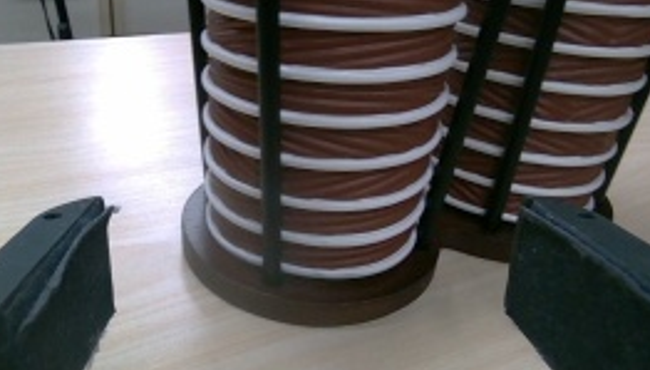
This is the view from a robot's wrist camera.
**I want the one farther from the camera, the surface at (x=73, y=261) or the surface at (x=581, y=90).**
surface at (x=581, y=90)

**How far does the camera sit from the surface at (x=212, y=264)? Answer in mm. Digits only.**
195

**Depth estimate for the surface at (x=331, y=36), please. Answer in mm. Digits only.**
152

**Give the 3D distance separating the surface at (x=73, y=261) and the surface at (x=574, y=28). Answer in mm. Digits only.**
191

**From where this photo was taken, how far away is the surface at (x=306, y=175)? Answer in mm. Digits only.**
172

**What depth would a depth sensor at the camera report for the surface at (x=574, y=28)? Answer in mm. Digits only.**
204

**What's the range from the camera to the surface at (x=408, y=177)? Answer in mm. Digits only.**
187

